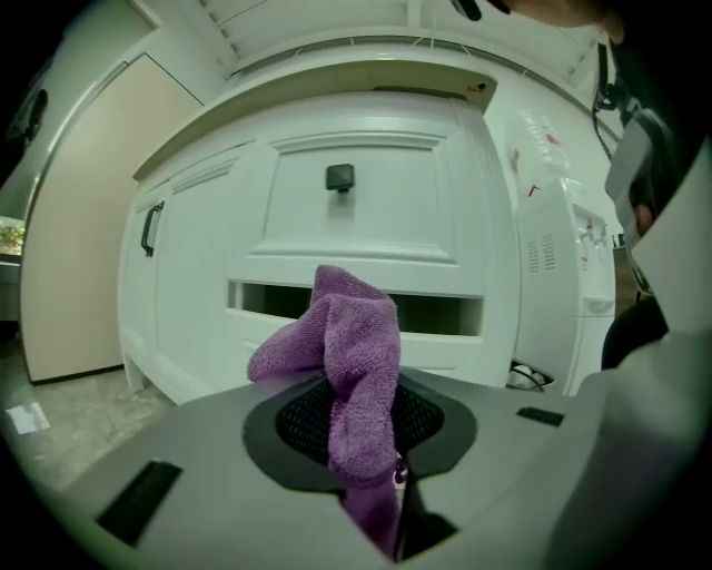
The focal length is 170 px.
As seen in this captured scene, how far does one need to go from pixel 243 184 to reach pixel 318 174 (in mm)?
116

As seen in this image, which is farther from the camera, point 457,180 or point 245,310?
point 245,310

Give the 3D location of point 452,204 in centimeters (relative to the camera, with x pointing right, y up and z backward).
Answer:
(10.4, 8.5, -15.7)

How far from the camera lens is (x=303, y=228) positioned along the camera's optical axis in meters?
0.180

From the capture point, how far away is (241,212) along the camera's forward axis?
0.189m

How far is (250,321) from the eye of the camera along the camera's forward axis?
0.178 metres

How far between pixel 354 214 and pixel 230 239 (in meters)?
0.167

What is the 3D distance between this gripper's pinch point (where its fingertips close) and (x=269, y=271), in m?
0.139

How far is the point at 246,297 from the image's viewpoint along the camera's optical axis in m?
0.194

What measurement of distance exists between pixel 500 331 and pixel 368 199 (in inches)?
8.01

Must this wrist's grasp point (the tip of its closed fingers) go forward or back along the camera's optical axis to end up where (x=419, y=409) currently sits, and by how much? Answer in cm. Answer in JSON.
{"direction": "back", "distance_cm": 4.9}

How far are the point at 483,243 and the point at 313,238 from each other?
18.4 centimetres

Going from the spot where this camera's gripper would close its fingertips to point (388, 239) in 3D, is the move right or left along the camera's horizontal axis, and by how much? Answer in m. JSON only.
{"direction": "right", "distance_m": 0.026}

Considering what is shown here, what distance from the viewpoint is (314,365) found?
8.1 cm

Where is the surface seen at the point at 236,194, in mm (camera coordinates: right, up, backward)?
(-171, 127, -193)

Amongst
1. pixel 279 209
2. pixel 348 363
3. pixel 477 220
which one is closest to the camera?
pixel 348 363

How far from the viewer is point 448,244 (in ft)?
0.514

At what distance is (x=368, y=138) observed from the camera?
0.170 meters

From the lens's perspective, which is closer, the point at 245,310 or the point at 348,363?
the point at 348,363

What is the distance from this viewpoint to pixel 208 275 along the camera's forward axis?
196 millimetres

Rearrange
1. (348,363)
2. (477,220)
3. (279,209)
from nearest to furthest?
(348,363), (477,220), (279,209)

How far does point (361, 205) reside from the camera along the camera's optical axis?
174 millimetres

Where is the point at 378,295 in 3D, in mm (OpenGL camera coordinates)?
(14, -7, -99)

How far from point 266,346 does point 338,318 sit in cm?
4.7

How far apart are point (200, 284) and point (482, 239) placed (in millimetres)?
372

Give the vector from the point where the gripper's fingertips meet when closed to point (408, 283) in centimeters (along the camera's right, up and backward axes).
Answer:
(4.3, 5.3, -4.8)

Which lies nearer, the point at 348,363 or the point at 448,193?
the point at 348,363
